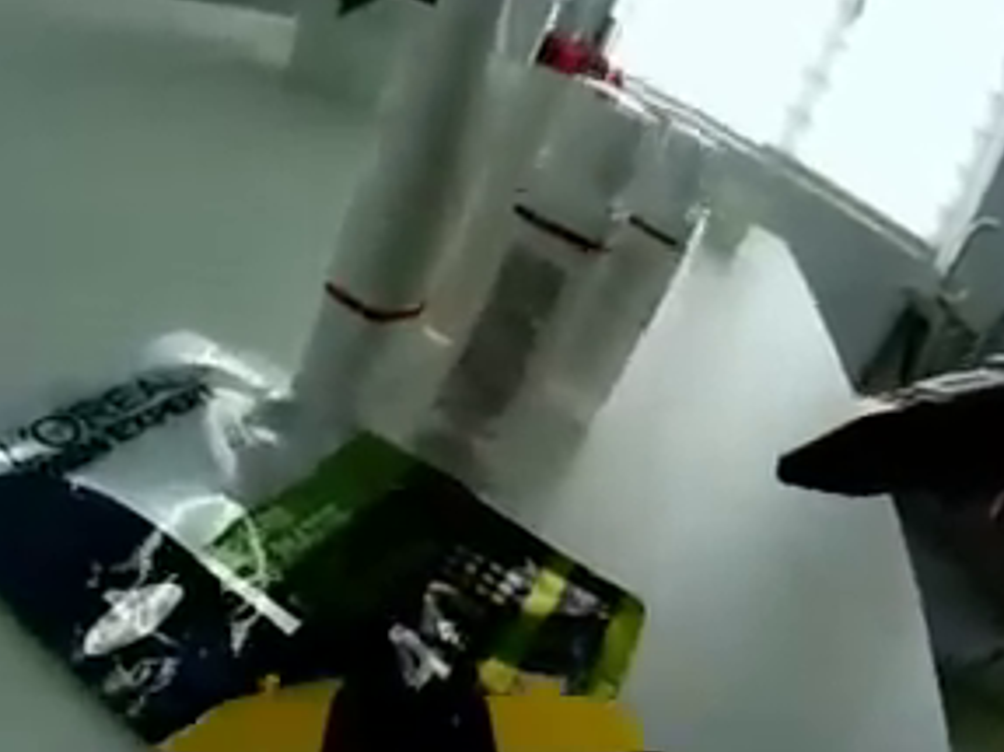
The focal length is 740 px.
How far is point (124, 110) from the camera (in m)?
0.442
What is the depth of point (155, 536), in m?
0.151
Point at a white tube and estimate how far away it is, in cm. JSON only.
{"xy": [470, 57], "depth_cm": 18.7}
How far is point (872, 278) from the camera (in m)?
1.717
